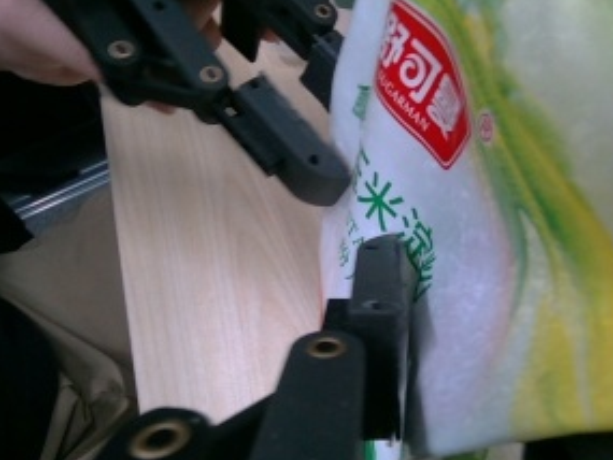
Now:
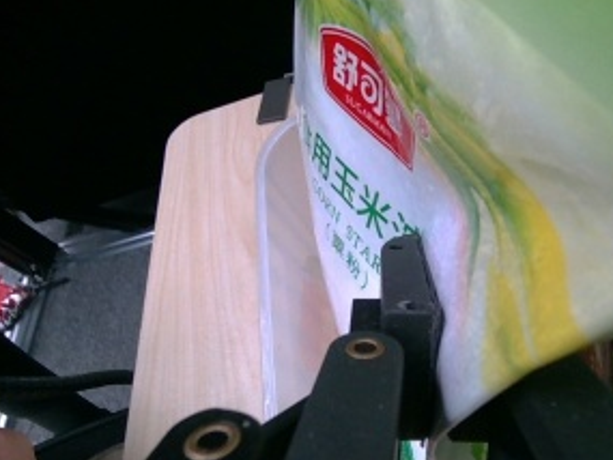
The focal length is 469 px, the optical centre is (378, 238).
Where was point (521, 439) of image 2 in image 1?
on the gripper
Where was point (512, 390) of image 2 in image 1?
on the gripper
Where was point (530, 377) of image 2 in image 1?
on the gripper
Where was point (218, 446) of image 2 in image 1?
on the gripper
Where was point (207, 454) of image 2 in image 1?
on the gripper
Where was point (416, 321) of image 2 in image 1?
on the gripper
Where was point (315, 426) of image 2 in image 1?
on the gripper
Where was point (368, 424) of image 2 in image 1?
on the gripper
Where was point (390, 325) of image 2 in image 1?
on the gripper
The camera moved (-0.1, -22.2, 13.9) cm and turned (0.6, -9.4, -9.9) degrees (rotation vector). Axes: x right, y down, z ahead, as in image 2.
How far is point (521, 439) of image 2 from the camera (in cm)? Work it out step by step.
Match in image 1: it moves with the camera, so can't triangulate
Depth ≈ 6.0 cm
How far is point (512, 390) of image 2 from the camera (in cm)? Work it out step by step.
Match in image 1: it moves with the camera, so can't triangulate
Depth ≈ 6.5 cm
